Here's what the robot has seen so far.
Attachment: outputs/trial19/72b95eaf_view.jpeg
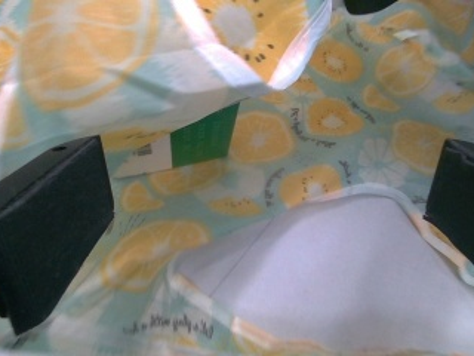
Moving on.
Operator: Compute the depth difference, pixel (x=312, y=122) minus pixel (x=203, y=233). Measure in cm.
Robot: roughly 5.7 cm
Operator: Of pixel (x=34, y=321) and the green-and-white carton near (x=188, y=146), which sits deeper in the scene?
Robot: the green-and-white carton near (x=188, y=146)
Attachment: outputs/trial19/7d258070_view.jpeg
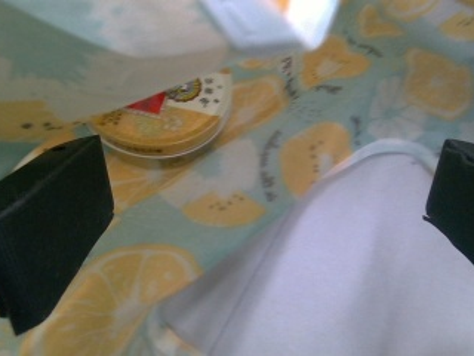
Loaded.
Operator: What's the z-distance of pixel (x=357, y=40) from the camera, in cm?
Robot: roughly 21.8 cm
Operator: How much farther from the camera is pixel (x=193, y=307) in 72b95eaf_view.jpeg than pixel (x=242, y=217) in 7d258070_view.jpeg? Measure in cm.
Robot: 2.8 cm
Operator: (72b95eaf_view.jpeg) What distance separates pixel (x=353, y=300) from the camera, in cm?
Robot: roughly 19.0 cm
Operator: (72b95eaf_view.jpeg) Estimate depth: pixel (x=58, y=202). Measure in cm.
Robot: roughly 6.9 cm
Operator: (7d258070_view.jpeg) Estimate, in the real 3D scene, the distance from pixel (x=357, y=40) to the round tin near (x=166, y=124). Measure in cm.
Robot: roughly 15.0 cm
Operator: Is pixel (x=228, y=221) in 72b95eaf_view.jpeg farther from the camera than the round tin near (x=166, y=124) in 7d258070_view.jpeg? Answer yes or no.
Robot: yes
